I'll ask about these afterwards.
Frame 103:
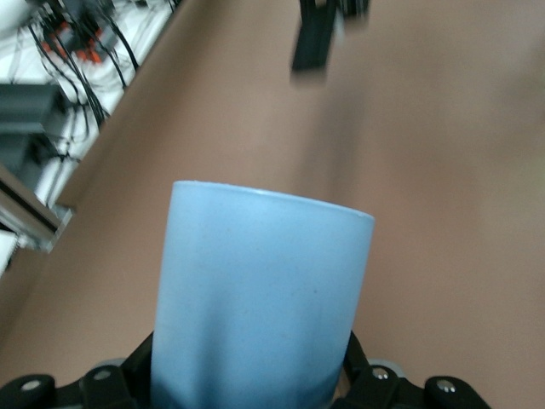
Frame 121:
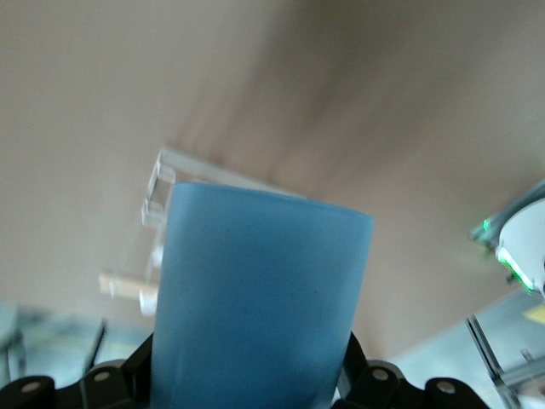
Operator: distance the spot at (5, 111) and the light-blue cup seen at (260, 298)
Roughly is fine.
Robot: 451 millimeters.
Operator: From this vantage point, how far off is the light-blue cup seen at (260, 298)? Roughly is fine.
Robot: 92 millimeters.
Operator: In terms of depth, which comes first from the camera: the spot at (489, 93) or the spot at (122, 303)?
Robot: The spot at (489, 93).
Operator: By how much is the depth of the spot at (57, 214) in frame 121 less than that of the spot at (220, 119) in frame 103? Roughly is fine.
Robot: 138 millimeters.
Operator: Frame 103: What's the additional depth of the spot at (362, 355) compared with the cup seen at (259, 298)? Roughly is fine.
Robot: 33 millimeters.
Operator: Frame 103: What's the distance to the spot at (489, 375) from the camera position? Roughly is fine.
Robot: 452 millimeters.
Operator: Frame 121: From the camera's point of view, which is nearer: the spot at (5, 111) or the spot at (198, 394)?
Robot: The spot at (198, 394).
